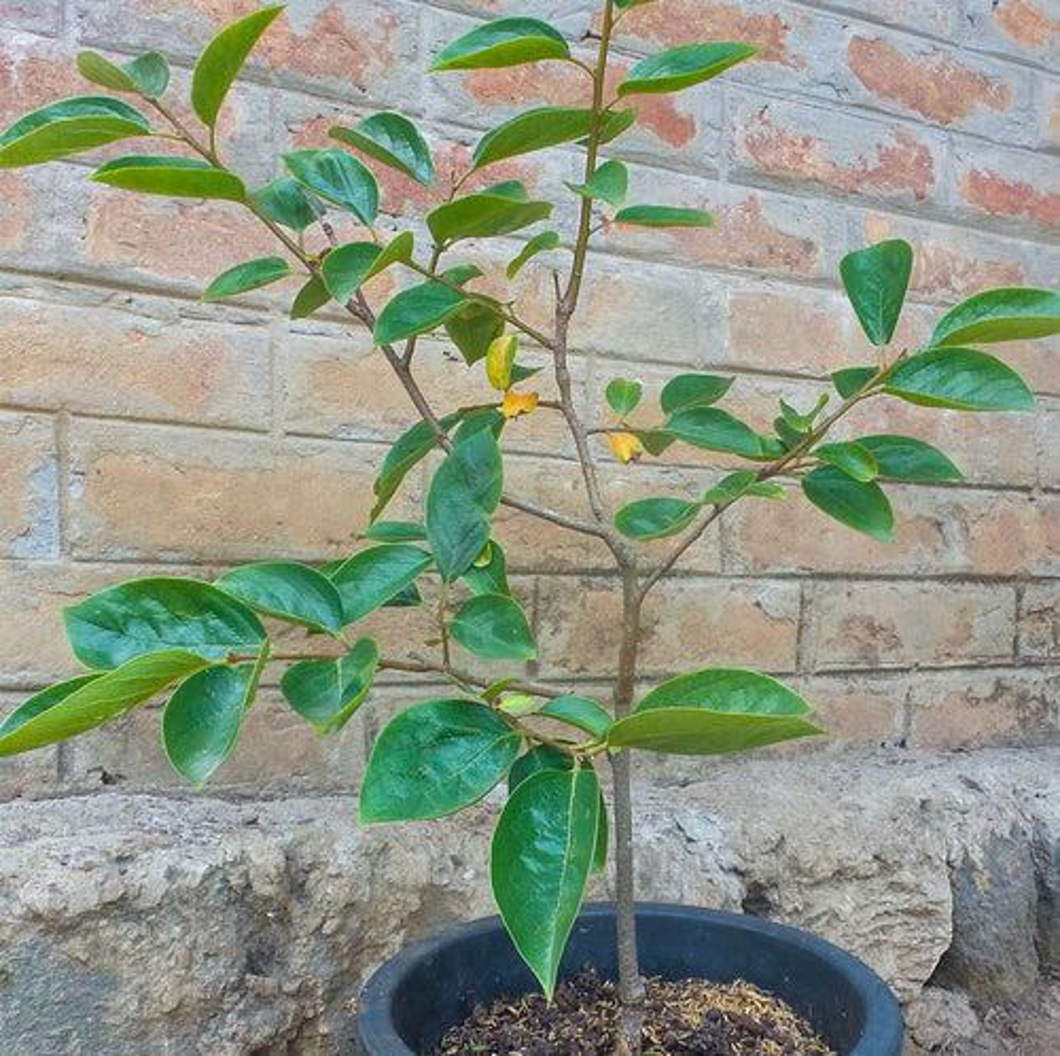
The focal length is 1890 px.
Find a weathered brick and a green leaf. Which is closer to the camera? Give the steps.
Weathered brick: pixel (908, 624), depth ≈ 186.8 cm
Green leaf: pixel (545, 864), depth ≈ 106.1 cm
Compare the depths: 106.1 < 186.8
Answer: green leaf
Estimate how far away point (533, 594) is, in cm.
167.0
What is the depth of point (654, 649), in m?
1.735
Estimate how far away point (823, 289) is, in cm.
183.4
